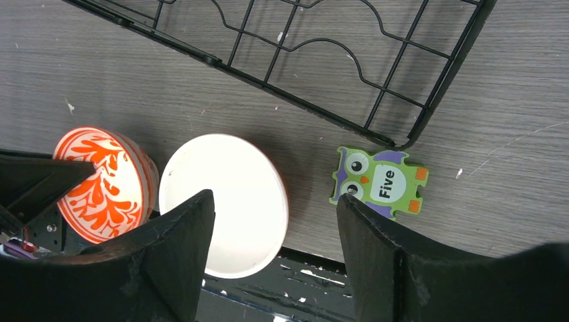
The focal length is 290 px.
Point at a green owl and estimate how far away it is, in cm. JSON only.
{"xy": [374, 177], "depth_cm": 22.5}
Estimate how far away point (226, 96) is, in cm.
28.1
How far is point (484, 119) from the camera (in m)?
0.213
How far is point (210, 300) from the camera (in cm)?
30.9
